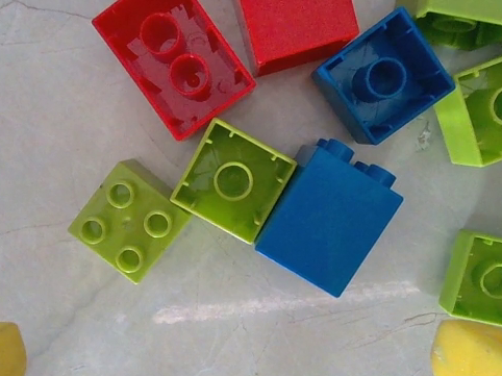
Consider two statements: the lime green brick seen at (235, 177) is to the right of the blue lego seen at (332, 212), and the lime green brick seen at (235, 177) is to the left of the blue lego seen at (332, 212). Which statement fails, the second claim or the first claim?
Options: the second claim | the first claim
the first claim
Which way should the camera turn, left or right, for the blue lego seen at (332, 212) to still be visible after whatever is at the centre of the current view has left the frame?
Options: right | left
right
